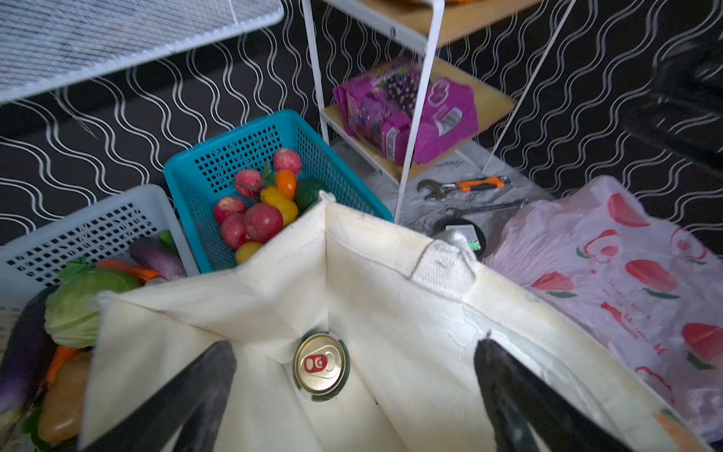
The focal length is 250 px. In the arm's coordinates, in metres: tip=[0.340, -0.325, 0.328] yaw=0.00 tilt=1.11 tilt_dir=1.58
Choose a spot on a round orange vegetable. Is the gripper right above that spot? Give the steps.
Round orange vegetable: at (284, 176)
Where the gripper would land: (354, 400)
Gap right in the picture ≈ -0.132 m
Gap up in the picture ≈ 0.330 m
Picture right, in the arm's axes = (cos(yaw), sin(yaw)) = (cos(0.00), sin(0.00)) = (1.000, 0.000)
Picture up, in the arm's axes = (-sin(yaw), cos(yaw)) = (0.000, 1.000)
Move = gap right × picture right + gap up × picture up = -0.132 × (1.000, 0.000) + 0.330 × (0.000, 1.000) = (-0.132, 0.330) m
Target = tip + move = (0.340, -0.325) + (-0.132, 0.330) = (0.208, 0.005) m
Distance to move = √((-0.132)² + 0.330²) = 0.355 m
Lined up (within 0.02 m)? 0.355 ≥ 0.02, so no
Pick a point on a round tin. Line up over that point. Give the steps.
Round tin: at (322, 363)
Where the gripper would land: (354, 400)
Gap right in the picture ≈ -0.034 m
Gap up in the picture ≈ 0.027 m
Picture right, in the arm's axes = (cos(yaw), sin(yaw)) = (cos(0.00), sin(0.00)) = (1.000, 0.000)
Picture up, in the arm's axes = (-sin(yaw), cos(yaw)) = (0.000, 1.000)
Move = gap right × picture right + gap up × picture up = -0.034 × (1.000, 0.000) + 0.027 × (0.000, 1.000) = (-0.034, 0.027) m
Target = tip + move = (0.340, -0.325) + (-0.034, 0.027) = (0.306, -0.298) m
Distance to move = √((-0.034)² + 0.027²) = 0.043 m
Lined up to begin with (within 0.02 m)? 0.043 ≥ 0.02, so no
